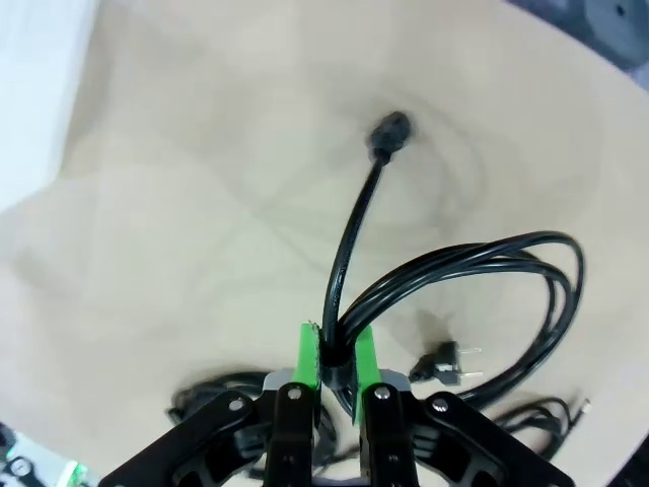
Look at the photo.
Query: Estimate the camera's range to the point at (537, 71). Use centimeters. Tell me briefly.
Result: I'd estimate 21.6 cm.
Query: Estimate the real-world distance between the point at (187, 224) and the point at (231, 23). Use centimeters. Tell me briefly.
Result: 14.7 cm
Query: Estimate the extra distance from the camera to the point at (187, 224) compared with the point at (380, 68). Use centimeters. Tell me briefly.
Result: Around 3.6 cm deeper.
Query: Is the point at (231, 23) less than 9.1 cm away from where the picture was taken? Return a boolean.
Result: False
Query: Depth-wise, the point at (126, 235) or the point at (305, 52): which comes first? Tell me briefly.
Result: The point at (305, 52) is nearer.
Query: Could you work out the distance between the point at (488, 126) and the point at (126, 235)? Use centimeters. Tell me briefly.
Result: Straight line: 28.0 cm.
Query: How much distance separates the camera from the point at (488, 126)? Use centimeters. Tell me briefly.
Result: Depth: 23.1 cm.
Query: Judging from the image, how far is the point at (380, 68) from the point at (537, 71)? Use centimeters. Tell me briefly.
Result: Looks like 11.9 cm.
